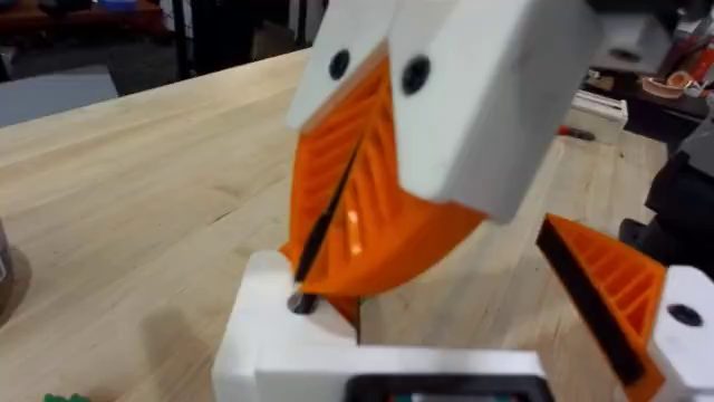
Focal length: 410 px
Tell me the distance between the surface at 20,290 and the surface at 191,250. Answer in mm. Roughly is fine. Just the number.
125
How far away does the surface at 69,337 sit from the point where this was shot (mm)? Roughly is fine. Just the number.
288
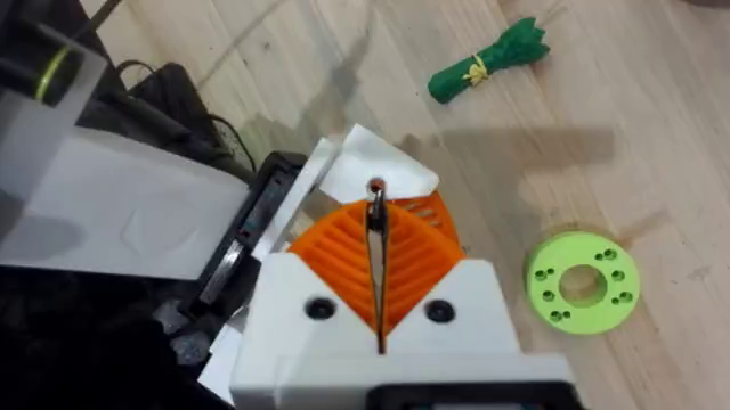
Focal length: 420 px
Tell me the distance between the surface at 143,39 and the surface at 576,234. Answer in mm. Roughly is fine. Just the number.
454
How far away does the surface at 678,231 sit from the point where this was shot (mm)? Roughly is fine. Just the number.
345
